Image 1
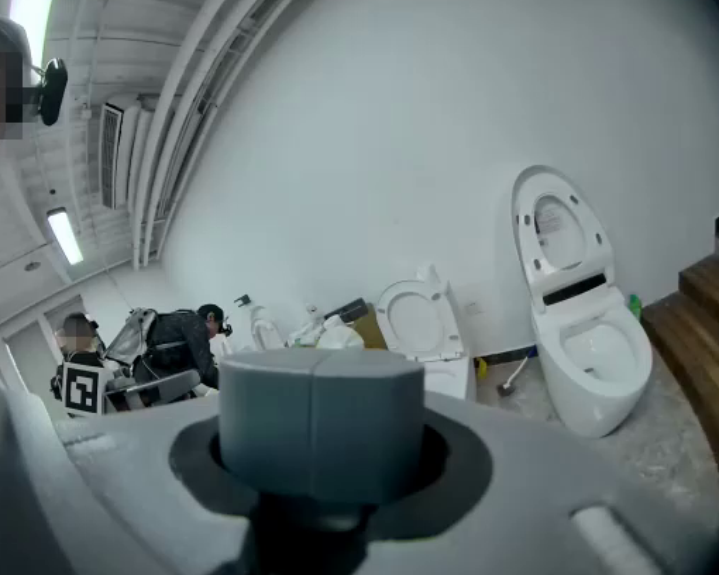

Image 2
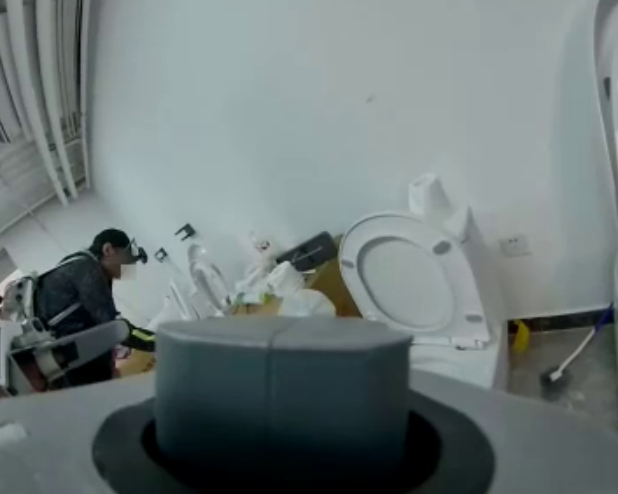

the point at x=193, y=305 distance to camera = 217.9 cm.
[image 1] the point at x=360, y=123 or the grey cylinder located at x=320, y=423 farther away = The point at x=360, y=123.
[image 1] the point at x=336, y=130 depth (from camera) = 103.7 cm.
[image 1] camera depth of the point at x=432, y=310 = 93.9 cm.
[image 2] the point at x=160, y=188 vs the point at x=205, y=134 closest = The point at x=205, y=134.
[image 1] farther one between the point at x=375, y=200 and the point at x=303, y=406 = The point at x=375, y=200.
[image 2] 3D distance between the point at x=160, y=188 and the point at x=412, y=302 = 192.2 cm.
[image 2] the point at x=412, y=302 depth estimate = 69.5 cm.
